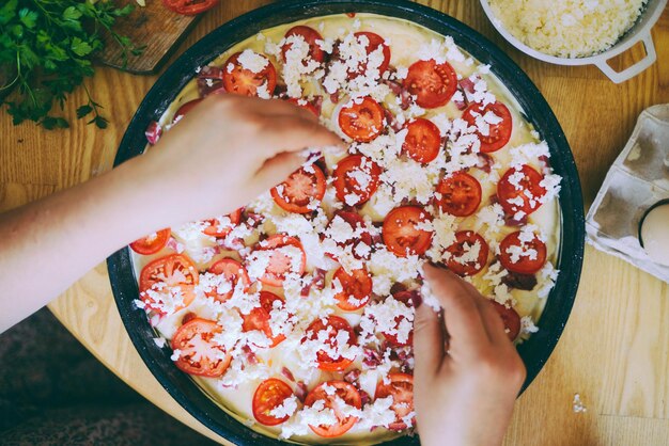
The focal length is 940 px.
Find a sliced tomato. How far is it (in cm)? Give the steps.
Position in the image: (200, 349)
Edge pixels: (186, 322), (216, 377)
Span in pixels = √((216 − 186)² + (377 − 322)²) = 63 px
Actual span ≈ 4.9 cm
Depth = focal length × actual span ÷ span in pixels = 940 × 4.9 ÷ 63 = 73.1 cm
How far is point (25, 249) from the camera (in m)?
0.634
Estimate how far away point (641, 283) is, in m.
0.751
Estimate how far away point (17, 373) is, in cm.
91.1
